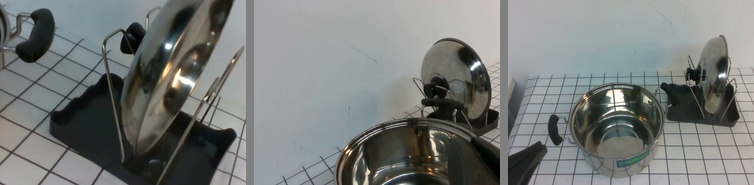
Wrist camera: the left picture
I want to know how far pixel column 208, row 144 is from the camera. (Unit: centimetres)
51.6 cm.
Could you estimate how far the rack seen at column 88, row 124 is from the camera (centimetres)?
49.9 cm.
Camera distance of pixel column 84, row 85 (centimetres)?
56.1 cm.
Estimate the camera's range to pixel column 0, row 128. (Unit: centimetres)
46.2 cm.
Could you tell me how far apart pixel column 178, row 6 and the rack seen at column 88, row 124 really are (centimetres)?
22.8 cm.
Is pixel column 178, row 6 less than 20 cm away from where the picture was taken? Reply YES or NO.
NO.
